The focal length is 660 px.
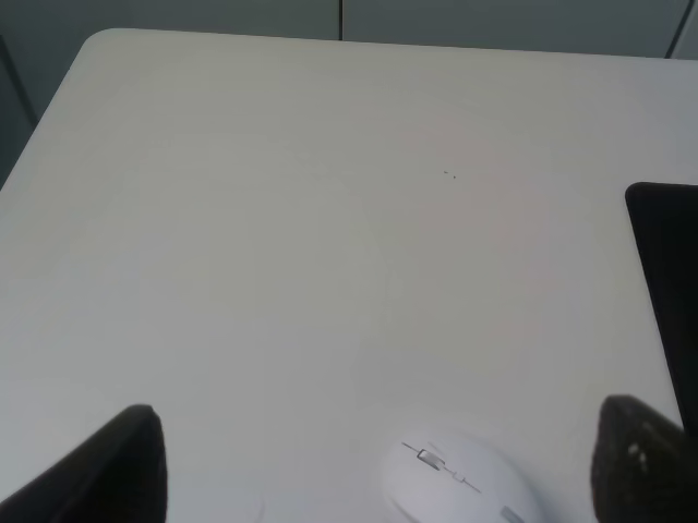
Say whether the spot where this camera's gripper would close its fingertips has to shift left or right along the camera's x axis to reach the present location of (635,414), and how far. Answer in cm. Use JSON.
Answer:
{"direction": "right", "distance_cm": 4.3}

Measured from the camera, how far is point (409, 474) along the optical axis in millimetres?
361

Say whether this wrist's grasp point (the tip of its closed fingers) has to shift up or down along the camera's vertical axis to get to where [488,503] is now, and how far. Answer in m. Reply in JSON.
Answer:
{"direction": "down", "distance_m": 0.092}

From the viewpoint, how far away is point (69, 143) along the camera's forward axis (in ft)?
1.743

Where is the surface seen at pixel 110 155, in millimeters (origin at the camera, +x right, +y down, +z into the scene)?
(-193, -87, 526)

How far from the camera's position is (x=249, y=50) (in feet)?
2.045

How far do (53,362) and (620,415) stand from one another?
37.7cm

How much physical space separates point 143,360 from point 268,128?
234 mm

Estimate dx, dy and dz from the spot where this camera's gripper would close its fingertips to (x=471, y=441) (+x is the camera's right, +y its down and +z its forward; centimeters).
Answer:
(6.2, 6.9, 24.9)

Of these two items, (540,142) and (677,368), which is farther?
(540,142)

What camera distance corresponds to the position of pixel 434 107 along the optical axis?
586 millimetres

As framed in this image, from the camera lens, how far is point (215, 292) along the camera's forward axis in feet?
1.472

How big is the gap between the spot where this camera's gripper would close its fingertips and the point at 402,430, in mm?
280

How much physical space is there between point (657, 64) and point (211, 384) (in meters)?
0.523

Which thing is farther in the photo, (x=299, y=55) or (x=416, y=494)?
(x=299, y=55)

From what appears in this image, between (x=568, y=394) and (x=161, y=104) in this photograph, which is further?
(x=161, y=104)

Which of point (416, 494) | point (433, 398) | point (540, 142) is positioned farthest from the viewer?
point (540, 142)

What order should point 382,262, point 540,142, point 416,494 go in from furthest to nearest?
point 540,142, point 382,262, point 416,494

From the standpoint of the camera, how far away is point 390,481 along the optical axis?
1.195 feet

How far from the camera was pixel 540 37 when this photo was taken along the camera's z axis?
0.685m

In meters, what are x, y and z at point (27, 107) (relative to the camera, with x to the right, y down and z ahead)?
(-0.381, -0.184, 0.777)

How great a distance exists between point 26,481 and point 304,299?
19.3cm

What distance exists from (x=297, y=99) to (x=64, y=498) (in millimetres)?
526

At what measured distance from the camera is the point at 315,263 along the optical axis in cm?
46.9

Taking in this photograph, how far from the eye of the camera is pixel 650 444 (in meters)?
0.102

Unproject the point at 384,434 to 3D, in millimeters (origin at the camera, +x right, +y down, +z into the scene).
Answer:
(17, 100, 392)

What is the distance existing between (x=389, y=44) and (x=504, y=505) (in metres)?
0.454
